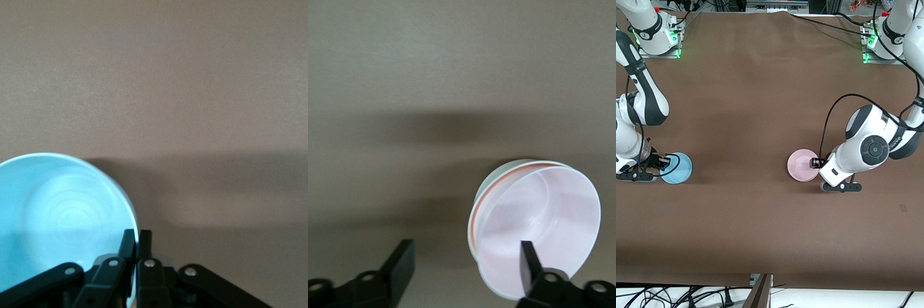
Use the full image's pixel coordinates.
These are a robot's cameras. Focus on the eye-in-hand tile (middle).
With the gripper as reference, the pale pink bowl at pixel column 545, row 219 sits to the right.
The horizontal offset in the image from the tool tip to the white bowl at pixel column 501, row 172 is 1 in to the right.
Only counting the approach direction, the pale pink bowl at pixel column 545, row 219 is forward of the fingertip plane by 4 in.
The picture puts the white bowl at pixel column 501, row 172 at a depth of 9 in.
